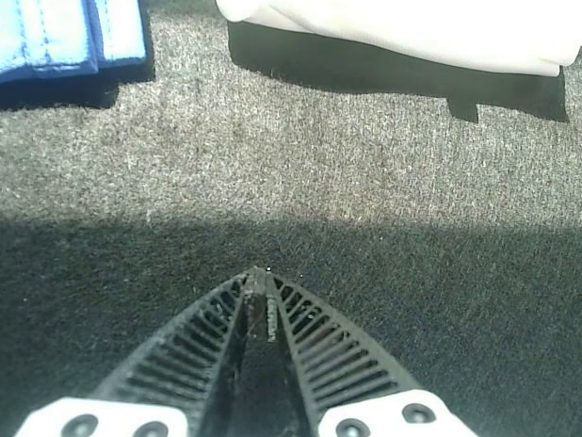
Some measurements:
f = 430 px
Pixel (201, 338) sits 101 mm from the camera.
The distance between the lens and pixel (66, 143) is 142 mm.
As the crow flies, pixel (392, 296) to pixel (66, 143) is 128 mm.
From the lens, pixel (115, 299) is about 138 mm away.
